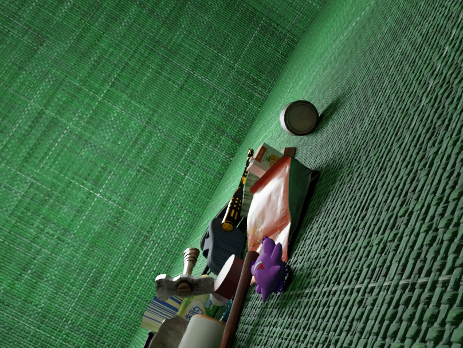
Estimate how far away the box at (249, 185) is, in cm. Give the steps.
Endpoints: (254, 157), (240, 215)
Physical size: about 16.8 cm
Size in pixels = sqrt((254 - 240)^2 + (215 - 157)^2) = 60 px
Focal length: about 530 px
Depth = focal length * physical size / size in pixels = 530 * 16.8 / 60 = 148.4 cm
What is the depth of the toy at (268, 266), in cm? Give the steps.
Endpoints: (280, 242), (258, 293)
Physical size: about 9.0 cm
Size in pixels = sqrt((280 - 258)^2 + (293 - 242)^2) = 56 px
Depth = focal length * physical size / size in pixels = 530 * 9.0 / 56 = 85.2 cm
